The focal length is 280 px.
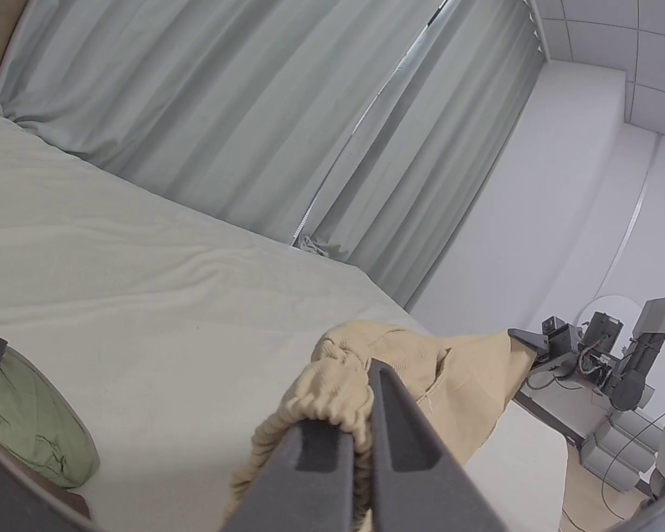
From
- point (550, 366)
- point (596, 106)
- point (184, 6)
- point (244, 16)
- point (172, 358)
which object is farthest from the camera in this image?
point (596, 106)

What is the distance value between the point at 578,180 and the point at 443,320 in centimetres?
158.6

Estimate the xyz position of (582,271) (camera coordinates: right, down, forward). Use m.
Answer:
(2.089, 0.136, 1.849)

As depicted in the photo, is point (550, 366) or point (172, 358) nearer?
point (550, 366)

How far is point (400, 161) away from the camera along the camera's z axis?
147.5cm

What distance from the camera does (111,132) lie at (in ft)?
2.48

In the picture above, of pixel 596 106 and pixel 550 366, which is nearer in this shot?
pixel 550 366

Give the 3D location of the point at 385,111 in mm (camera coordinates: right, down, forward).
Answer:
(265, -780, 1270)

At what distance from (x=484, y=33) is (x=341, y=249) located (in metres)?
1.71

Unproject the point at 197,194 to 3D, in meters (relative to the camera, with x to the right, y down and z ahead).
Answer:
(-0.564, -0.280, 1.081)

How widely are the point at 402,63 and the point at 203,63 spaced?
98.4 cm

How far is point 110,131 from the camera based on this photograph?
752 millimetres

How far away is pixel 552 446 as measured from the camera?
0.75 m

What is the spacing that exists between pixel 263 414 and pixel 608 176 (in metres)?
3.06

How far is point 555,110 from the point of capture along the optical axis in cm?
173.6

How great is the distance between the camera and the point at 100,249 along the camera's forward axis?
50.4 cm

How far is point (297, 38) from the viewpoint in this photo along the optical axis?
0.89m

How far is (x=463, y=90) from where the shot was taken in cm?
145.9

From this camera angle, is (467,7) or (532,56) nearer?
(467,7)

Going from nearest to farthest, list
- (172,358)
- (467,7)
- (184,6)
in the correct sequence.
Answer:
(172,358)
(184,6)
(467,7)

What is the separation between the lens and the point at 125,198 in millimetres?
767

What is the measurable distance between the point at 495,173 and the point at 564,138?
0.68m

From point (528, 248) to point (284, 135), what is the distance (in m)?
1.98
